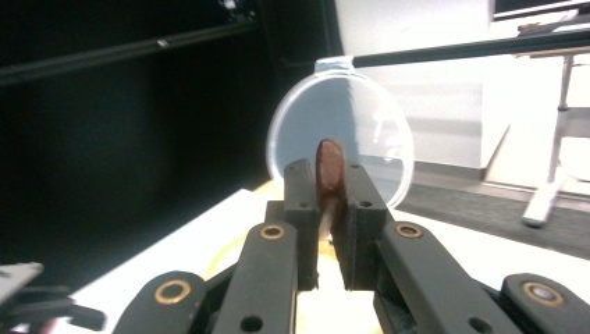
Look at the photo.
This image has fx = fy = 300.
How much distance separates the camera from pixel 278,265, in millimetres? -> Roughly 60 millimetres.
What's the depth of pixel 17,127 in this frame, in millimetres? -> Roughly 893 millimetres.
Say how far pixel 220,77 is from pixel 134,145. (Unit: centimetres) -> Roughly 45.5 centimetres.
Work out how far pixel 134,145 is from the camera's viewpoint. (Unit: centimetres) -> Roughly 112.7 centimetres.
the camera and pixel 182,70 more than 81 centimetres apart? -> Yes.
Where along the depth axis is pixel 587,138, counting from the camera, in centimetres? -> Roughly 150.4 centimetres.
